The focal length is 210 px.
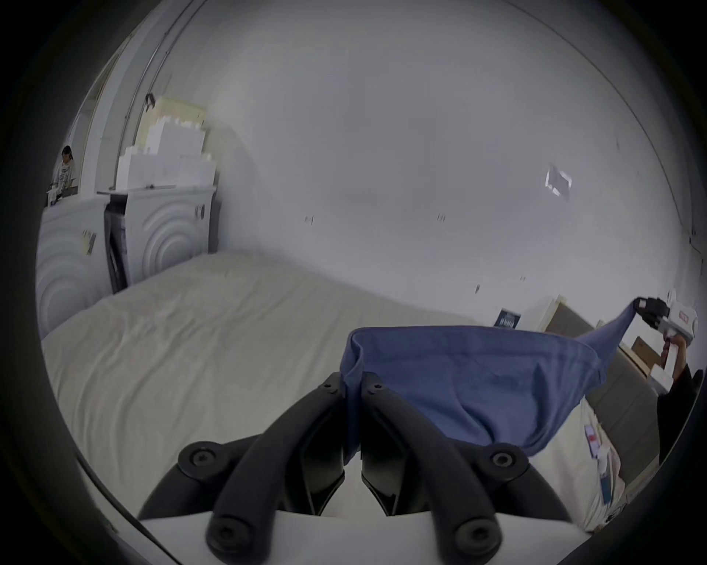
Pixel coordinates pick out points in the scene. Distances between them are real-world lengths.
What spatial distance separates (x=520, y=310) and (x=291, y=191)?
4.937 ft

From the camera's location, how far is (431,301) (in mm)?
1085

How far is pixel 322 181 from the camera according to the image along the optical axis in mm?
972

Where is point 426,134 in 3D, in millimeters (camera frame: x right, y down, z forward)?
(350, -723, 808)

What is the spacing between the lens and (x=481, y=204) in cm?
87.7

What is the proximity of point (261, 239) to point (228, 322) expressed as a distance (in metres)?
0.713

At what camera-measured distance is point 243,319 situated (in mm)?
579

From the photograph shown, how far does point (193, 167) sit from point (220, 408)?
113.0 cm

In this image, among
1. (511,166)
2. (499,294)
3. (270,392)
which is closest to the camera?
(270,392)

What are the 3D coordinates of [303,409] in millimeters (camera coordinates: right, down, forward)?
(-20, 51, 72)

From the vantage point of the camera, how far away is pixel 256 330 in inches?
22.01

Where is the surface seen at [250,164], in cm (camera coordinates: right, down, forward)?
(-59.8, -68.7, 98.8)

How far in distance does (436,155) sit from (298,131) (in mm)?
719

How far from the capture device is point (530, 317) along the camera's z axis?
1.010 m

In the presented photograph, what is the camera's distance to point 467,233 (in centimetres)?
94.0

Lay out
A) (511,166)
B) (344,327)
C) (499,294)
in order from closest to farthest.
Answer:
1. (344,327)
2. (511,166)
3. (499,294)

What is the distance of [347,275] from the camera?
3.656 ft

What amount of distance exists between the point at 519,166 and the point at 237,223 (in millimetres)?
1646

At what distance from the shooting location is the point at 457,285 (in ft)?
3.394

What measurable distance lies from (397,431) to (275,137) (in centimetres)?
128.8

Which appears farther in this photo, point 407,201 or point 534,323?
point 534,323

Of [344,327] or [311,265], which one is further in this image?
[311,265]

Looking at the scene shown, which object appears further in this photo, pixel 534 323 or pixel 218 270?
pixel 534 323
